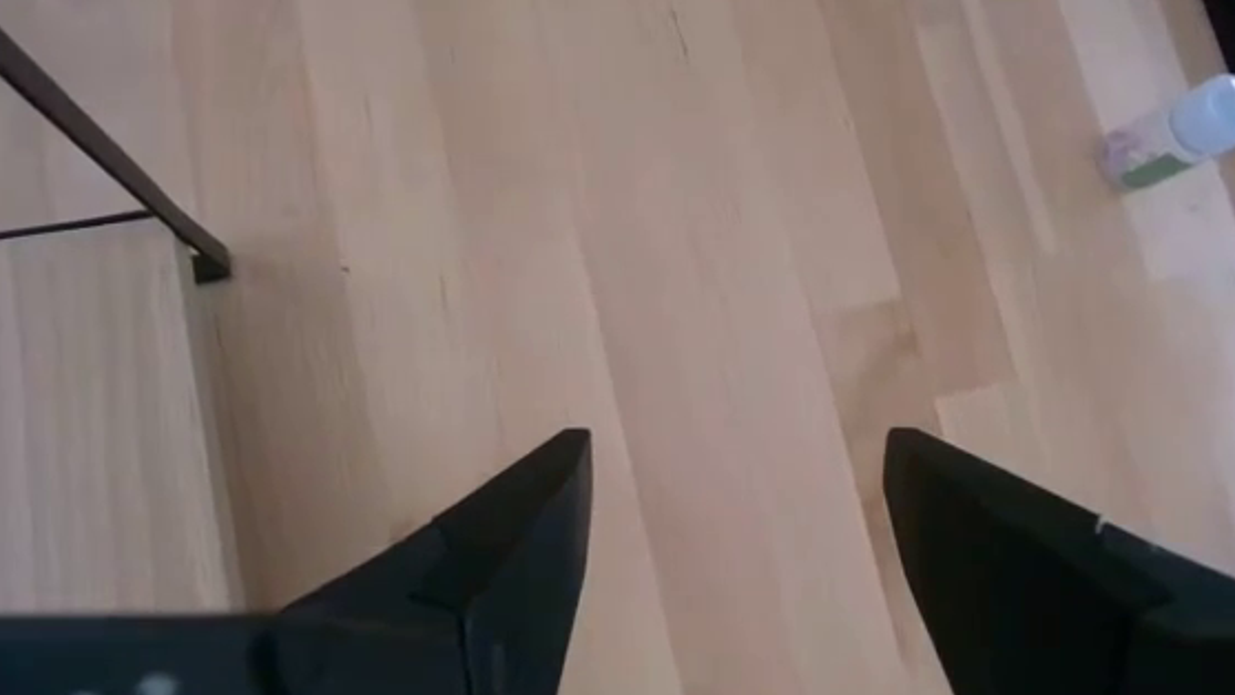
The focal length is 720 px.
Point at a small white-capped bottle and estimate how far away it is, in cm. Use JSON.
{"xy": [1209, 125], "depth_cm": 31.9}
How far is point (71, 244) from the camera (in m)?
0.222
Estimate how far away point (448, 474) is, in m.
0.277
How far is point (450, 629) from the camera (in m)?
0.056
